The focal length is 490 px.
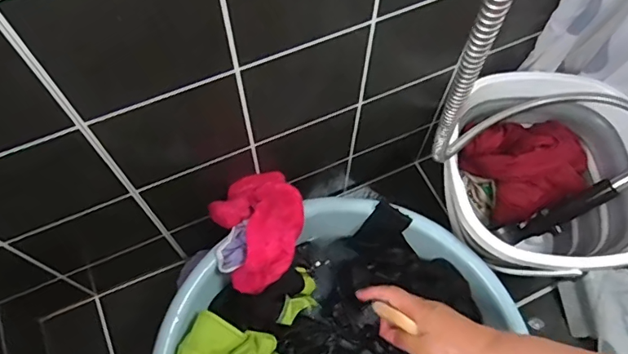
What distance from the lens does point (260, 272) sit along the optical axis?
2.015ft

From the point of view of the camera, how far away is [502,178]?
74.8 cm

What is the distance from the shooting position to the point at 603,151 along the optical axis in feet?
2.452

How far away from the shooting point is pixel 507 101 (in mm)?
738

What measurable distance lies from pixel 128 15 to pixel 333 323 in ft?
1.530

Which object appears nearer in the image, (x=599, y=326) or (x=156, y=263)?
(x=599, y=326)

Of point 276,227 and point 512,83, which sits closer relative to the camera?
point 276,227

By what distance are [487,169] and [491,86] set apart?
12.5cm

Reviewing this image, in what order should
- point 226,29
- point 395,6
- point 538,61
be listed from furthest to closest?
point 538,61 > point 395,6 > point 226,29

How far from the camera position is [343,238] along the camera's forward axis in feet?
2.372

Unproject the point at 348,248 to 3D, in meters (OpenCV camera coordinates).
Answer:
(0.051, 0.105, 0.726)

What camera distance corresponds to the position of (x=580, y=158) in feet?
2.443

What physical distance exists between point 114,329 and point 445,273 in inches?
20.56

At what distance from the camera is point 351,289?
0.662m

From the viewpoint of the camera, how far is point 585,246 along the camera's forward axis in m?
0.753

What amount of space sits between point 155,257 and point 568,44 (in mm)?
724

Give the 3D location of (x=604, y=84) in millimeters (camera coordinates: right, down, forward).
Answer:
(411, -131, 697)

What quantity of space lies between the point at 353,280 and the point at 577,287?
0.388m

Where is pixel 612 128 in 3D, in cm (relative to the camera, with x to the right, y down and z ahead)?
(43.6, -7.1, 72.1)

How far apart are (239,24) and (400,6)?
0.169 metres

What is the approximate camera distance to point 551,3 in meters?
0.670

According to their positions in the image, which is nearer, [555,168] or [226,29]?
[226,29]

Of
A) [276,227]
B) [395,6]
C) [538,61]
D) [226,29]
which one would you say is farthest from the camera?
[538,61]
